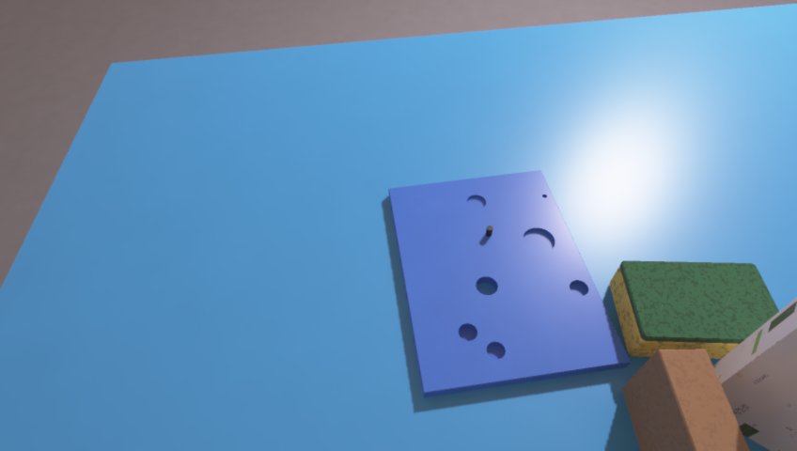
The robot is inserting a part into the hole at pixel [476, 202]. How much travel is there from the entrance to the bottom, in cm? 0.3
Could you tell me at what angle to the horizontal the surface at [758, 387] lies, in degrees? 90
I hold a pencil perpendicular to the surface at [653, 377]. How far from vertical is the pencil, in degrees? 90
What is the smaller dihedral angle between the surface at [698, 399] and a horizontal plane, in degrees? 0
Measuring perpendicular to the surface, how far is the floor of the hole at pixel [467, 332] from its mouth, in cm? 0.8
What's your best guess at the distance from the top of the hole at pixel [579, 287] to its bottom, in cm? 0.6
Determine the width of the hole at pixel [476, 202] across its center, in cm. 1.8
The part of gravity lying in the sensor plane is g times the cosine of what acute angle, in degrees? 51
